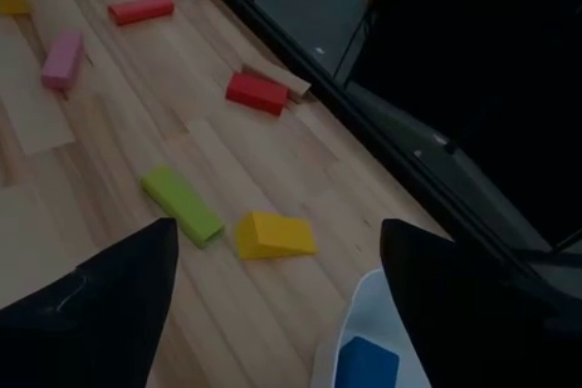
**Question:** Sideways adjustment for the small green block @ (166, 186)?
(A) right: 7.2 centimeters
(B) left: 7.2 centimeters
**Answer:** (B)

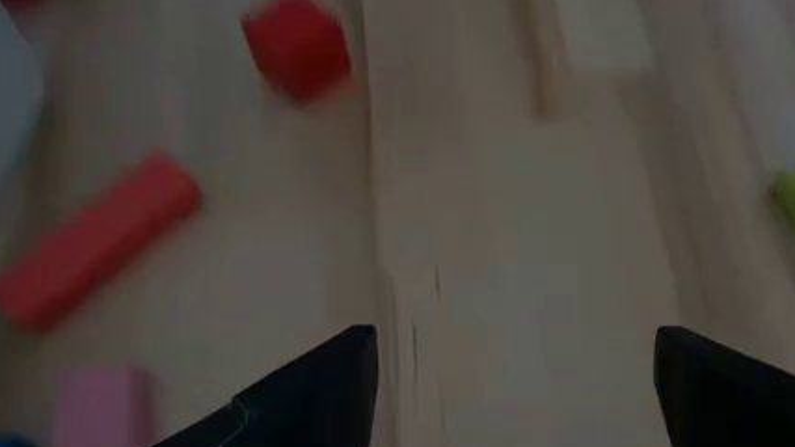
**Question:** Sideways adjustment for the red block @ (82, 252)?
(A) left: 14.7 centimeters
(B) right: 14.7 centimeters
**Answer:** (A)

